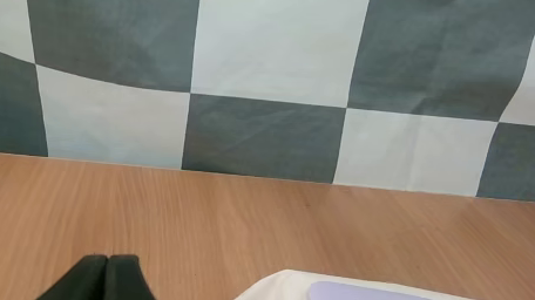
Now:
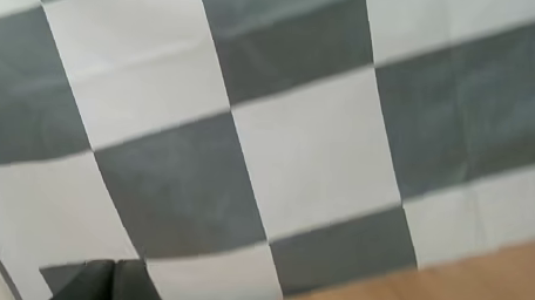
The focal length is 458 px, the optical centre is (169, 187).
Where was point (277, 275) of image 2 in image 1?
[185, 138]
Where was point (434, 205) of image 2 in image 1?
[376, 123]
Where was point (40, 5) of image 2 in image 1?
out of view
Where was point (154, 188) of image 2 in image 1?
out of view
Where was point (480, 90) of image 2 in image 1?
[476, 11]
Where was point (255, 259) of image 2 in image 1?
[168, 109]
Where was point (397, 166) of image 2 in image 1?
[358, 63]
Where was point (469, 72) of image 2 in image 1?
out of view
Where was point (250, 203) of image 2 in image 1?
[188, 38]
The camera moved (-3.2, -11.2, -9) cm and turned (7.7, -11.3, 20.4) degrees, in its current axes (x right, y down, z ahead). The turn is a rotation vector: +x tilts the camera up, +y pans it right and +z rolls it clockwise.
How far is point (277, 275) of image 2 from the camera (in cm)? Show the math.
In image 1: (185, 138)
Lens distortion: small
Corrected for the turn = (185, 138) rotated by (-7.7, 11.3, -20.4) degrees = (267, 179)
Parallax in y = 179 - 275 = -96 px
Pixels from centre = 179 - 187 = -8 px
Depth = (focal length × move down - pixels from centre × move ahead) / parallax = (458 × (-11.2) - (-8) × (-9)) / (-96) = (-5129.6 - 72) / (-96) = -5201.6 / (-96) = 54.2 cm
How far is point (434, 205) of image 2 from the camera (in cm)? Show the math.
In image 1: (376, 123)
Lens distortion: small
Corrected for the turn = (376, 123) rotated by (-7.7, 11.3, -20.4) degrees = (460, 89)
Parallax in y = 89 - 205 = -116 px
Pixels from centre = 89 - 187 = -98 px
Depth = (focal length × move down - pixels from centre × move ahead) / parallax = (458 × (-11.2) - (-98) × (-9)) / (-116) = (-5129.6 - 882) / (-116) = -6011.6 / (-116) = 51.8 cm
